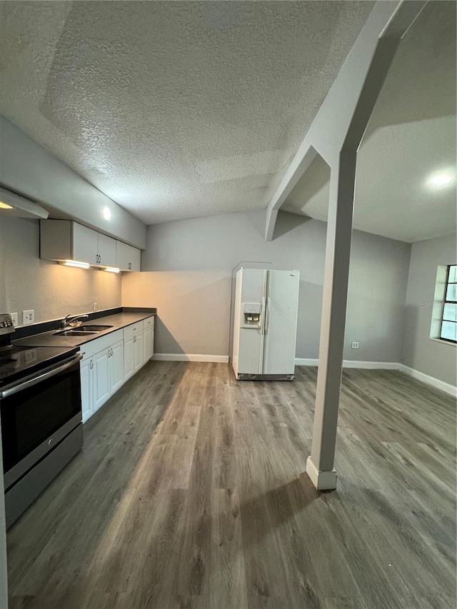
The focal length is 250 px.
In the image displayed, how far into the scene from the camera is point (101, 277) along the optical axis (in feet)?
12.8

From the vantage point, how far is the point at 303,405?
3195 millimetres

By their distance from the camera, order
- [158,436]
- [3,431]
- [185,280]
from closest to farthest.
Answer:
1. [3,431]
2. [158,436]
3. [185,280]

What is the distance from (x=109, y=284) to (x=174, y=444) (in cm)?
289

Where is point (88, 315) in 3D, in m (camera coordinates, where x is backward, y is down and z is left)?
(-3.52, 0.16, 1.93)

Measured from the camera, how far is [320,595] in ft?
3.93

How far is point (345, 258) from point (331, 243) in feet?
0.47

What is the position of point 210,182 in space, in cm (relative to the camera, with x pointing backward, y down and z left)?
(-310, -149, 22)

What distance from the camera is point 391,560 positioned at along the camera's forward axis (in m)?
1.38

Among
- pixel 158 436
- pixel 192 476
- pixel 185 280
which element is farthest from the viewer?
pixel 185 280

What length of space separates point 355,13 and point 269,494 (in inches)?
111

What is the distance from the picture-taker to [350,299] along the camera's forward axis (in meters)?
4.77

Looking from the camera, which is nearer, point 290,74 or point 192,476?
point 290,74

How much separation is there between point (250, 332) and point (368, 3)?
329 centimetres

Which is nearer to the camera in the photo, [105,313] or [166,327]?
[105,313]

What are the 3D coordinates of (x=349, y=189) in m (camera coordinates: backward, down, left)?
(-1.68, -0.76, -0.80)

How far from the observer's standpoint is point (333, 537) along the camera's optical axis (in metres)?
1.49

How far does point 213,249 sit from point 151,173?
7.21 feet

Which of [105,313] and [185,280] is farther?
[185,280]

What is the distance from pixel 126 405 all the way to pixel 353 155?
322 cm

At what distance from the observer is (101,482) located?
5.99ft

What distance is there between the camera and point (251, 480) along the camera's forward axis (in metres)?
1.89

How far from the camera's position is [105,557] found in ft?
4.34
